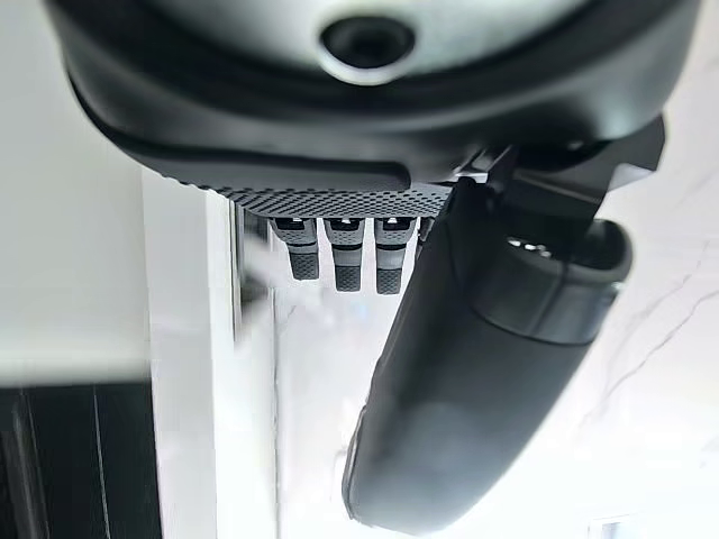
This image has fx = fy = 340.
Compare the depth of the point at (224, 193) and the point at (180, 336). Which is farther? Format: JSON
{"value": "point at (180, 336)"}
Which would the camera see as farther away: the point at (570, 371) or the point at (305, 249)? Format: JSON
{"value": "point at (305, 249)"}
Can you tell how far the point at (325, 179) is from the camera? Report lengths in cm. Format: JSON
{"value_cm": 6.7}
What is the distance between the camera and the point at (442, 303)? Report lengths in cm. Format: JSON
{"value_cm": 6.8}
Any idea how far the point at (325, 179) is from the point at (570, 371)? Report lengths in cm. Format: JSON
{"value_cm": 6.2}
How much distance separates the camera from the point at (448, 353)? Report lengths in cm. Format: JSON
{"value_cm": 6.9}
